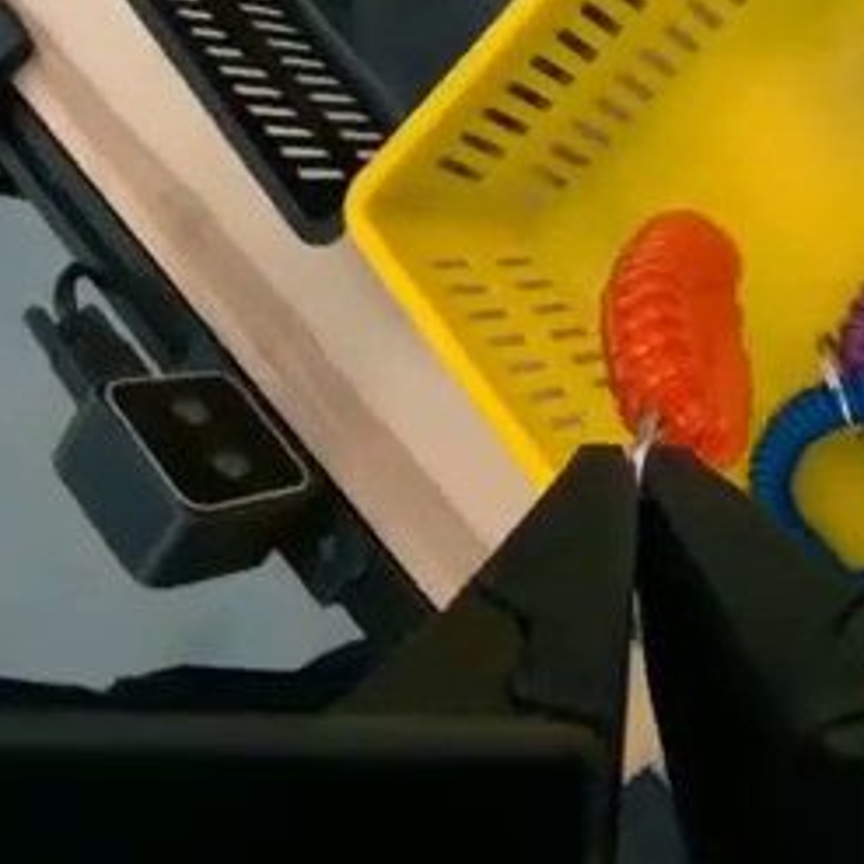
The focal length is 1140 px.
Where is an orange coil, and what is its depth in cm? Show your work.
Position in the image: (676, 358)
Edge pixels: (607, 347), (743, 335)
Apparent size = √((743 − 607)² + (347 − 335)²) = 137 px
Actual size ≈ 1.7 cm
Depth = focal length × actual size ÷ apparent size = 1140 × 1.7 ÷ 137 = 14.1 cm
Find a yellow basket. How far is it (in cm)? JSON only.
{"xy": [753, 64], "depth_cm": 25.2}
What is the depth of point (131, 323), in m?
0.335
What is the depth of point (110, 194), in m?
0.341
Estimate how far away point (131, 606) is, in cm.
146.5
